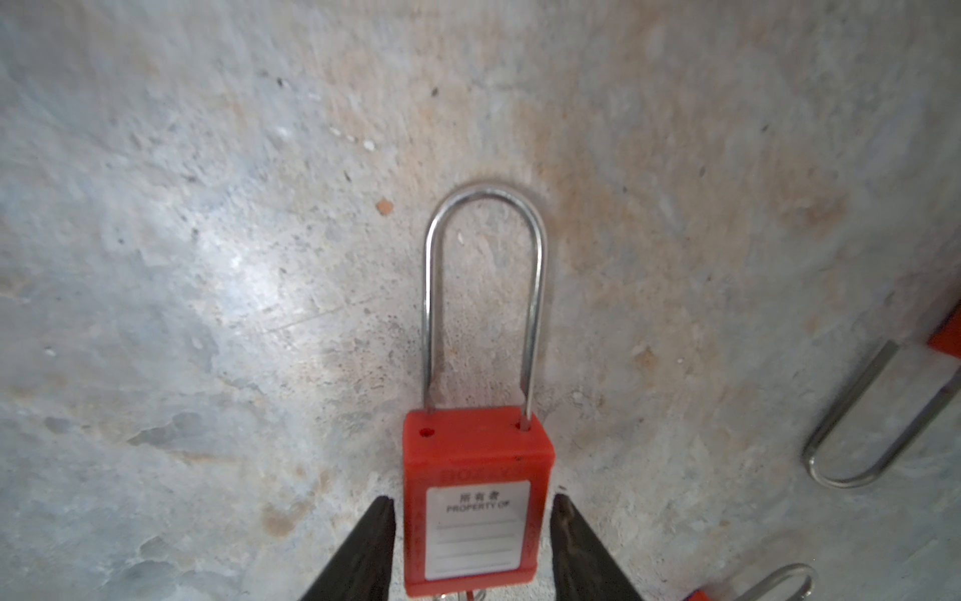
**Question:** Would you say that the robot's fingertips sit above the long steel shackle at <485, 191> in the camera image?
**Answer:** No.

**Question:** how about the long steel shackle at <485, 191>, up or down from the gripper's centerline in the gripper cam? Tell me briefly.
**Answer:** Up.

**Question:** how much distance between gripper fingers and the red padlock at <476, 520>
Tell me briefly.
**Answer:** Around 0.3 inches, I'd say.

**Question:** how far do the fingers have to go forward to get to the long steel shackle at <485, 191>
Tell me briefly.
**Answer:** 0.9 inches ahead.

